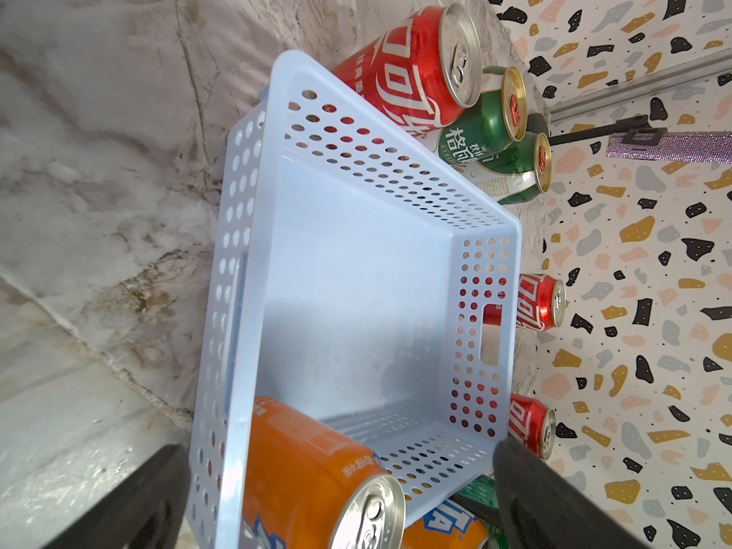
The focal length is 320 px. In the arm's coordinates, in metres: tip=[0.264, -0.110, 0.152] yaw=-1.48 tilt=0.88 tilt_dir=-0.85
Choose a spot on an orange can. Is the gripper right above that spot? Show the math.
Orange can: at (322, 498)
Going straight down, the gripper lands at: (245, 404)
Error right in the picture: about 0.024 m
Error up in the picture: about -0.039 m
Picture right, in the arm's axes = (cos(yaw), sin(yaw)) = (cos(-1.48), sin(-1.48)) = (0.091, -0.996)
Picture up, in the arm's axes = (-sin(yaw), cos(yaw)) = (0.996, 0.091)
Move = error right * picture right + error up * picture up = 0.024 * (0.091, -0.996) + (-0.039) * (0.996, 0.091) = (-0.037, -0.027) m
Target = tip + move = (0.264, -0.110) + (-0.037, -0.027) = (0.227, -0.137) m
Distance to move = sqrt((-0.037)^2 + (-0.027)^2) = 0.046 m
Lined up (within 0.02 m)? 0.046 >= 0.02, so no
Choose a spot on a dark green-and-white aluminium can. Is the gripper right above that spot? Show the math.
Dark green-and-white aluminium can: at (491, 124)
Going straight down, the gripper lands at: (245, 404)
Error right in the picture: about 0.187 m
Error up in the picture: about 0.161 m
Picture right, in the arm's axes = (cos(yaw), sin(yaw)) = (cos(-1.48), sin(-1.48)) = (0.091, -0.996)
Picture up, in the arm's axes = (-sin(yaw), cos(yaw)) = (0.996, 0.091)
Move = error right * picture right + error up * picture up = 0.187 * (0.091, -0.996) + 0.161 * (0.996, 0.091) = (0.177, -0.172) m
Target = tip + move = (0.264, -0.110) + (0.177, -0.172) = (0.441, -0.282) m
Distance to move = sqrt(0.177^2 + (-0.172)^2) = 0.247 m
Lined up (within 0.02 m)? 0.247 >= 0.02, so no
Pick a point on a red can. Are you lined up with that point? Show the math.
Red can: at (416, 72)
Going straight down, the gripper lands at: (245, 404)
Error right in the picture: about 0.094 m
Error up in the picture: about 0.162 m
Picture right, in the arm's axes = (cos(yaw), sin(yaw)) = (cos(-1.48), sin(-1.48)) = (0.091, -0.996)
Picture up, in the arm's axes = (-sin(yaw), cos(yaw)) = (0.996, 0.091)
Move = error right * picture right + error up * picture up = 0.094 * (0.091, -0.996) + 0.162 * (0.996, 0.091) = (0.170, -0.079) m
Target = tip + move = (0.264, -0.110) + (0.170, -0.079) = (0.434, -0.189) m
Distance to move = sqrt(0.170^2 + (-0.079)^2) = 0.187 m
Lined up (within 0.02 m)? 0.187 >= 0.02, so no
